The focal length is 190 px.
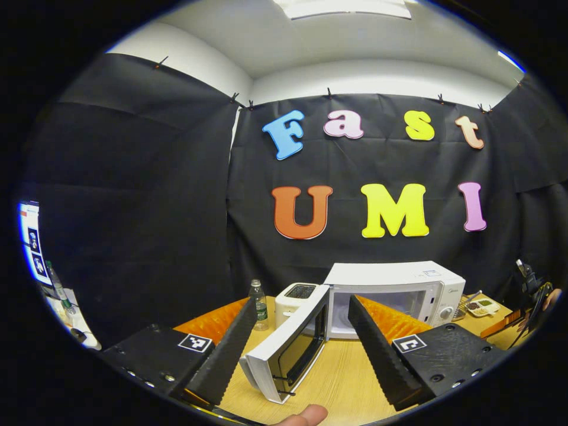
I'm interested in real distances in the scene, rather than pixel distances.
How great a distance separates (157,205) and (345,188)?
86.2cm

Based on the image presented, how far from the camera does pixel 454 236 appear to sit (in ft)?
1.981

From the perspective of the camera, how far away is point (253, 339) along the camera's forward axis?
45.2 cm

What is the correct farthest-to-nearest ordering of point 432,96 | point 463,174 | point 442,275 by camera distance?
point 432,96 → point 463,174 → point 442,275

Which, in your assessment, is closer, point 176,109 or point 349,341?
point 349,341

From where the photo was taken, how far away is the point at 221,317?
10.5 centimetres

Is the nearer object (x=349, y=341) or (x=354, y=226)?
(x=349, y=341)

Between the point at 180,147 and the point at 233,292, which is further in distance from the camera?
the point at 233,292

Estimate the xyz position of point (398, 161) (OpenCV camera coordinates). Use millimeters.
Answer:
(551, -291, 771)

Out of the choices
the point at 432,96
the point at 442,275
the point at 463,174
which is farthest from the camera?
the point at 432,96

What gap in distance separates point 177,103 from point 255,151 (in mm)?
572

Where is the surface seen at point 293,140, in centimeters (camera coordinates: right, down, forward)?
(4.1, -45.5, 97.7)

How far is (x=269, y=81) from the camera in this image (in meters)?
1.151

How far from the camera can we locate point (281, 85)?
1.103 meters

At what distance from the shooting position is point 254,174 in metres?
0.993

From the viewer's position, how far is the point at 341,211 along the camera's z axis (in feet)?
2.769

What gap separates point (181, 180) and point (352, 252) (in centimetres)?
87.6

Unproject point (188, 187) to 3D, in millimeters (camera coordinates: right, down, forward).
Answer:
(-455, -137, 808)

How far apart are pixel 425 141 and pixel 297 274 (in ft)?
3.367

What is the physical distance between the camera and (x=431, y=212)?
68.1 centimetres

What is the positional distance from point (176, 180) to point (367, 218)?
0.902 m

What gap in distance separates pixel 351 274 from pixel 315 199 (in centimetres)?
48.8

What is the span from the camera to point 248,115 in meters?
1.093
